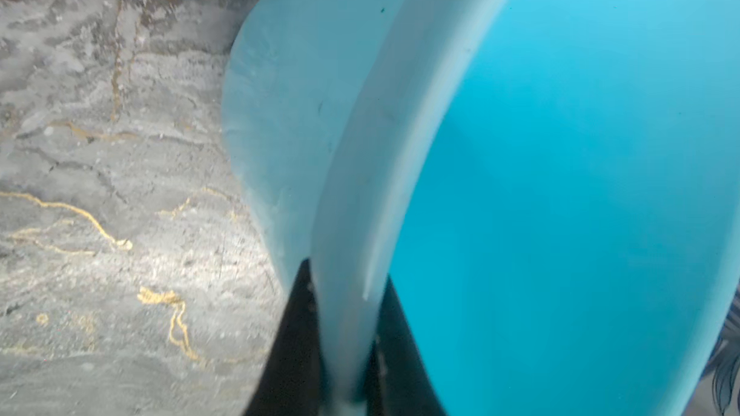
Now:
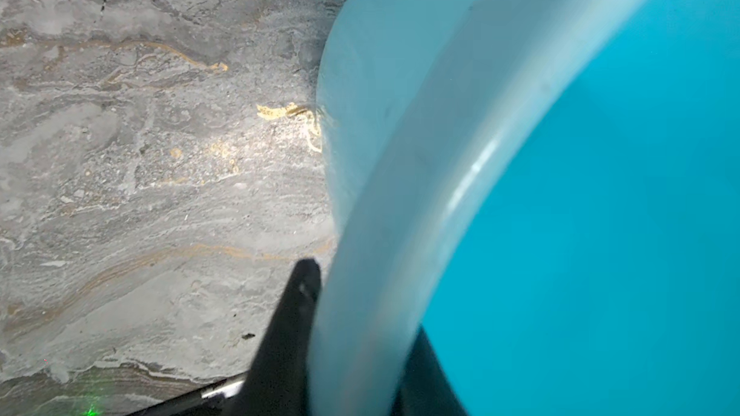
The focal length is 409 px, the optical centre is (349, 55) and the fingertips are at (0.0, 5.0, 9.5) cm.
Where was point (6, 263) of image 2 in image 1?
out of view
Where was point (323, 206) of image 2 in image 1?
[155, 402]
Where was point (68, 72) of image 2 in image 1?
out of view
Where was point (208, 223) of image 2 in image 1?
[33, 406]
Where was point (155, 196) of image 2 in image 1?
out of view
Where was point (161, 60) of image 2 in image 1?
[77, 226]
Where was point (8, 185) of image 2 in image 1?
out of view
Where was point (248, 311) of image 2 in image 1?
out of view
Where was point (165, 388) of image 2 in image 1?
out of view
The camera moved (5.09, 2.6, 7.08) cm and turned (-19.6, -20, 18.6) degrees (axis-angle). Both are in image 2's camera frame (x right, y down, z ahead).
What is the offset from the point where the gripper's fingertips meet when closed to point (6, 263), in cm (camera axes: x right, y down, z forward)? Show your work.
Match in image 1: out of view, so can't triangulate
Estimated depth ~ 20.5 cm
Right of the camera ~ -17.2 cm
Down from the camera ~ 9.8 cm
Offset = (right, down, depth) - fingertips = (-17.2, 9.8, 20.5) - (0.0, 5.0, 9.5) = (-17.2, 4.8, 11.0) cm
Between the fingers? no
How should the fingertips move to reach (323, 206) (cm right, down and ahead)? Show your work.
Match in image 1: (155, 402)
Lens distortion: small, but non-square pixels can throw off triangulation
Estimated depth ~ 23.9 cm
Right of the camera ~ -1.5 cm
Down from the camera ~ 8.3 cm
Offset = (right, down, depth) - fingertips = (-1.5, 8.3, 23.9) - (0.0, 5.0, 9.5) = (-1.5, 3.3, 14.4) cm
Between the fingers? no
